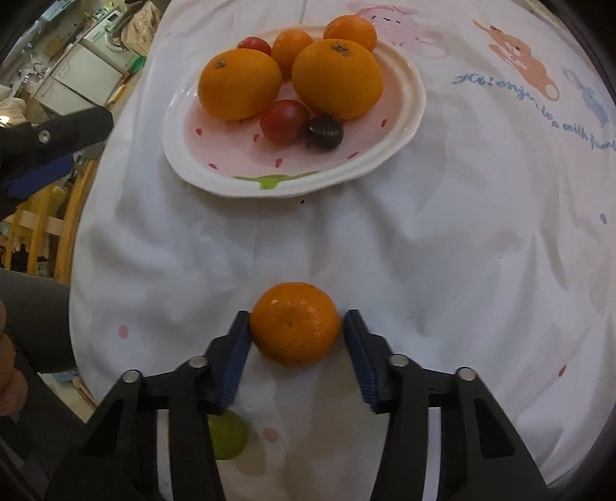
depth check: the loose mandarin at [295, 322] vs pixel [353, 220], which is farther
pixel [353, 220]
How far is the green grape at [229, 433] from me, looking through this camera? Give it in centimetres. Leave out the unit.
9.6
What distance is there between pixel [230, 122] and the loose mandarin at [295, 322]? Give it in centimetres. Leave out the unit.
15.8
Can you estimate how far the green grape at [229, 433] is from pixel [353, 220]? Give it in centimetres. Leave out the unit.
13.6
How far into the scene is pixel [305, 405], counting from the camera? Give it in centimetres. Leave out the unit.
11.0
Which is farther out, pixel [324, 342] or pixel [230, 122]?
pixel [230, 122]
